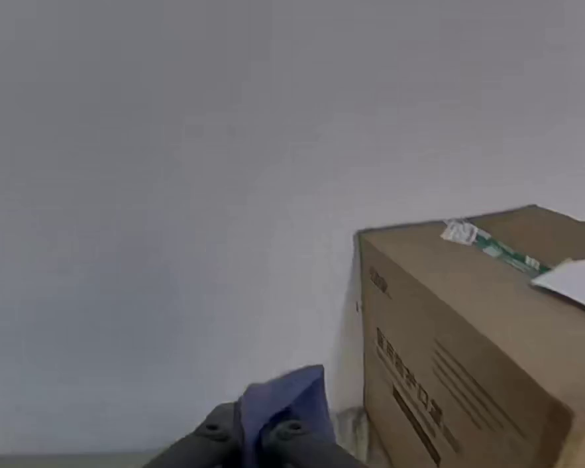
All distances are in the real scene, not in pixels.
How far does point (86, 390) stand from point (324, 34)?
0.97 m

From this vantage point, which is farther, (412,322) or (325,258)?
(325,258)

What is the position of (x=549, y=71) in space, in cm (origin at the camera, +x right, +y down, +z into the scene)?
(68.8, -42.8, 79.7)

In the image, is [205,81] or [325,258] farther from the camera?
[325,258]

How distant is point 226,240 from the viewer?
2.500 feet

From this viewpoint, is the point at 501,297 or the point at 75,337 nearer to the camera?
the point at 501,297

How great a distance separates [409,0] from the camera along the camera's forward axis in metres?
0.69

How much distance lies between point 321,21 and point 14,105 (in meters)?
0.64

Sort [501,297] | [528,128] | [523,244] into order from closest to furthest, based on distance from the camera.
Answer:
[501,297] → [523,244] → [528,128]

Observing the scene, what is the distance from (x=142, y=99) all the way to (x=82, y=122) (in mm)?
127

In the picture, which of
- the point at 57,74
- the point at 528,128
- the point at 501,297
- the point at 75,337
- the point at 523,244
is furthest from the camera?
the point at 528,128

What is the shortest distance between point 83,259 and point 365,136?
0.64m

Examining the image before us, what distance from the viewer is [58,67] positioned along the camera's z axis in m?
0.59

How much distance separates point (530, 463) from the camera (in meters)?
0.32

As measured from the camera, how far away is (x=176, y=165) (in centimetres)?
69.9

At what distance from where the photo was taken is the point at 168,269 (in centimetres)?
75.1

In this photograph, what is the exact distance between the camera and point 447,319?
19.84 inches

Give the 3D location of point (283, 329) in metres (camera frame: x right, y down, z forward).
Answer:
(-0.018, 0.218, 0.845)

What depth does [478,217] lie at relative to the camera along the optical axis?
2.811 feet

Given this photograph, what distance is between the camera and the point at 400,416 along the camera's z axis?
70.3 cm

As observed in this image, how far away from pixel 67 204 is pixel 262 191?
401mm

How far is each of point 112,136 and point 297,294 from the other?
0.51 metres

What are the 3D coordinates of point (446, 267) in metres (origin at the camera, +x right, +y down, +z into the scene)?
(0.265, 0.055, 0.615)
